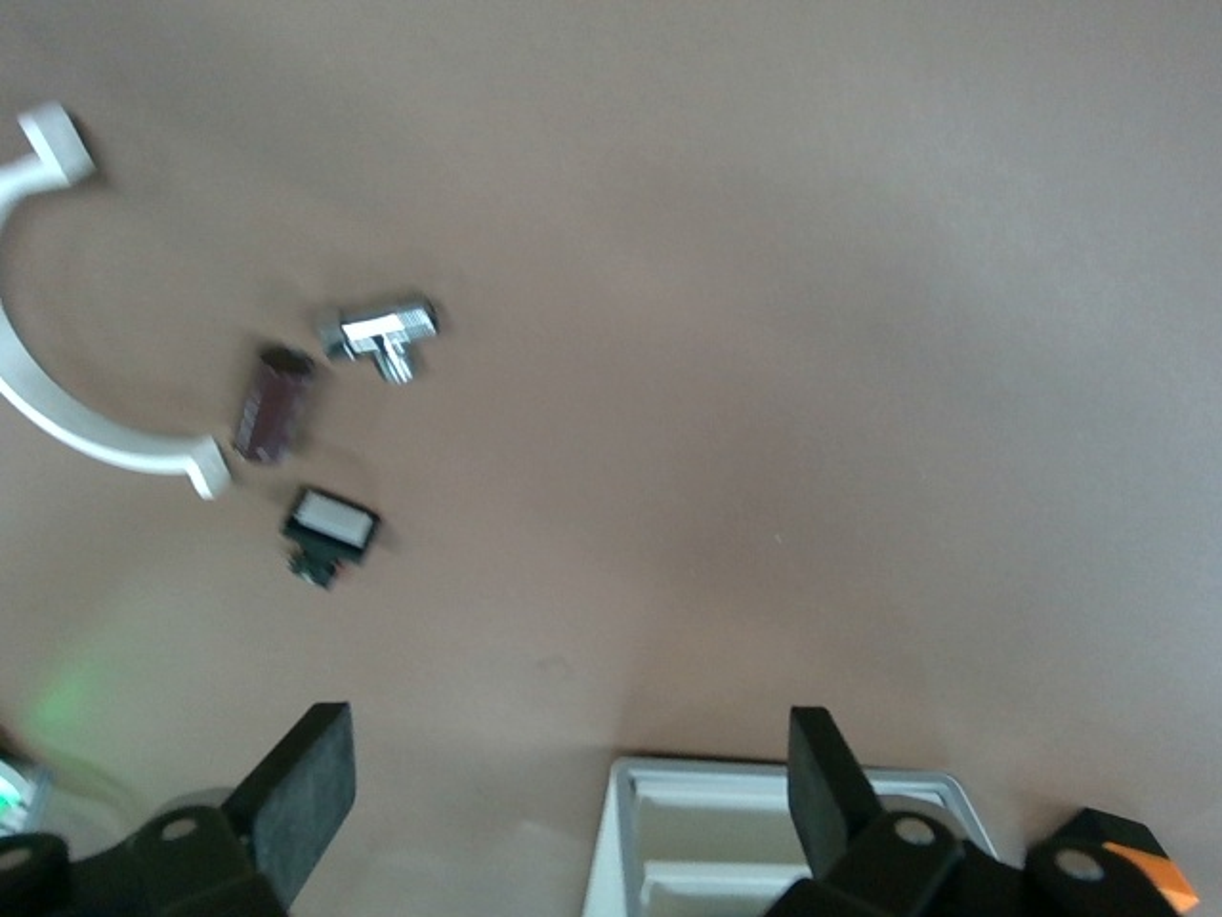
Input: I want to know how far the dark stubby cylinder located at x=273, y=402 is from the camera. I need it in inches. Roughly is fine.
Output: The dark stubby cylinder located at x=273, y=402 sits about 15 in away.
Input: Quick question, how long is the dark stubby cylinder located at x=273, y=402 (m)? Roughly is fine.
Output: It's 0.06 m long.
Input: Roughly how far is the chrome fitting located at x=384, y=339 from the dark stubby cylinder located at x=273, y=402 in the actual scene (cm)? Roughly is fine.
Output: Estimated: 7 cm.
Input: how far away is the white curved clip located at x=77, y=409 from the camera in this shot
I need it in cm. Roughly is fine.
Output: I'd estimate 41 cm.
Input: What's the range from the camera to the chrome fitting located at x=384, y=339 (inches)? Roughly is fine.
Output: Looks like 15 in.
